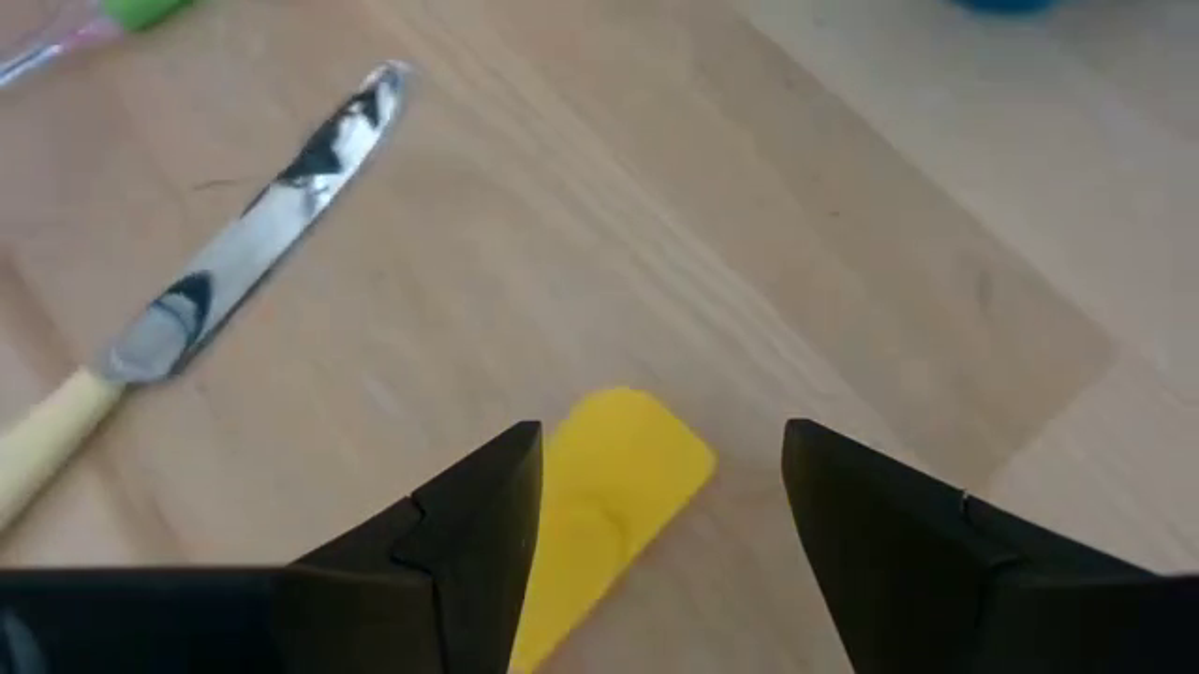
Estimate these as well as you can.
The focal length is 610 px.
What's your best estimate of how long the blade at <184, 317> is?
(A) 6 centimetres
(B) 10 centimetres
(B)
